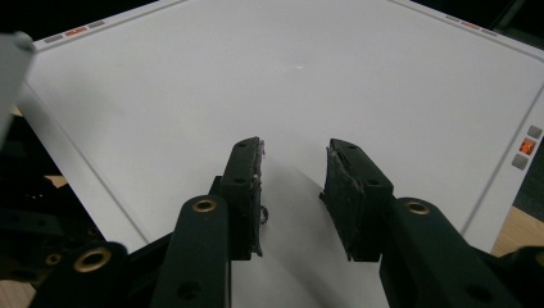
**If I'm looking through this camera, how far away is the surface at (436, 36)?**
I'd say 23.4 cm.

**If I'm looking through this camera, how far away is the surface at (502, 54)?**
I'd say 21.4 cm.

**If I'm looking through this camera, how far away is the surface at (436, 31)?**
I'd say 23.9 cm.

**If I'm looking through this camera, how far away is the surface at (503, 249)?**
I'd say 27.8 cm.

